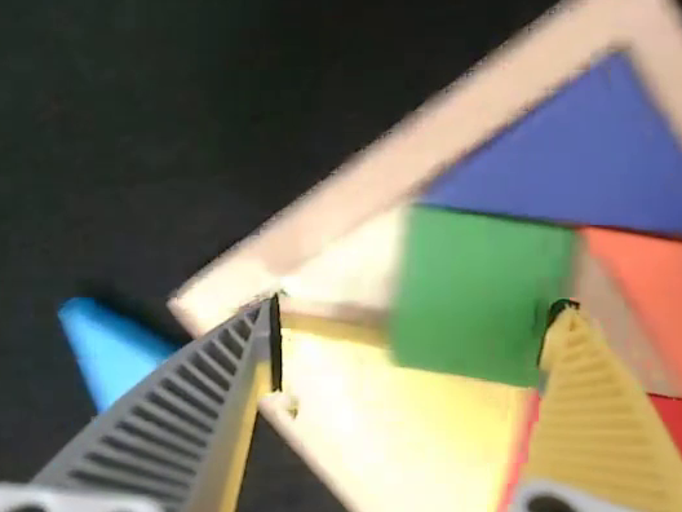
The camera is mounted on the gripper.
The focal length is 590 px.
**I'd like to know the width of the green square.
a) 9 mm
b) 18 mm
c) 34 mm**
c)

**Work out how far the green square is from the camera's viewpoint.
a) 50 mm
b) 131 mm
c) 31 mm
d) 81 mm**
b)

